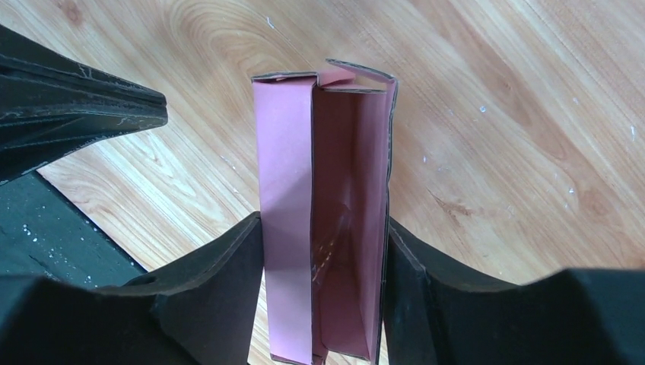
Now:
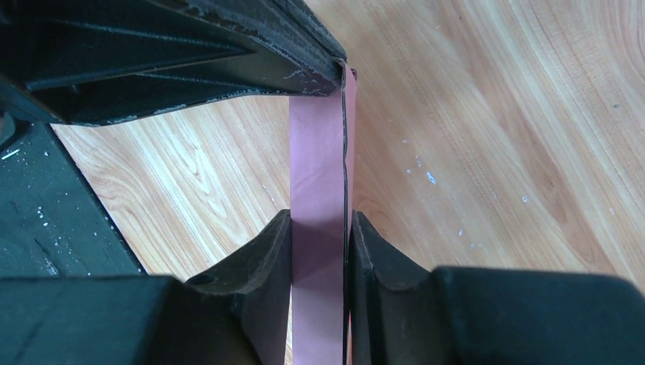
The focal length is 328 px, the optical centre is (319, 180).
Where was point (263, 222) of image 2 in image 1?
[231, 192]
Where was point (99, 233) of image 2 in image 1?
[85, 237]
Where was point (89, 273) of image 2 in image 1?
[89, 276]
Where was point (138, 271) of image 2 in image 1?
[131, 265]
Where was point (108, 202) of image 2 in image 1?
[84, 206]
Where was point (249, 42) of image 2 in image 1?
moved
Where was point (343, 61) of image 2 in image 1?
moved
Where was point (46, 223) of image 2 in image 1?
[35, 239]
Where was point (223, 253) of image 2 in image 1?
[203, 231]
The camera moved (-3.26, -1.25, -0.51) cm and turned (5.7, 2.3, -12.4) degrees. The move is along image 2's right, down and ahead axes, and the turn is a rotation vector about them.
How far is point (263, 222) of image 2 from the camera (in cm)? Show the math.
In image 1: (231, 192)
Lens distortion: small
Without the rotation = (231, 192) rotated by (-5.7, -2.3, 12.4) degrees = (212, 204)
Shift in x = 212 − 263 = -51 px
Pixels from centre = 212 − 319 = -107 px
Depth = (focal length × move right − pixels from centre × move ahead) ÷ shift = (328 × (-3.26) − (-107) × (-0.51)) ÷ (-51) = (-1069.28 − 54.57) ÷ (-51) = -1123.85 ÷ (-51) = 22.0 cm
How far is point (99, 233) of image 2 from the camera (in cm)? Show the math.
In image 1: (85, 237)
Lens distortion: small
Without the rotation = (85, 237) rotated by (-5.7, -2.3, 12.4) degrees = (50, 217)
Shift in x = 50 − 99 = -49 px
Pixels from centre = 50 − 319 = -269 px
Depth = (focal length × move right − pixels from centre × move ahead) ÷ shift = (328 × (-3.26) − (-269) × (-0.51)) ÷ (-49) = (-1069.28 − 137.19) ÷ (-49) = -1206.47 ÷ (-49) = 24.6 cm
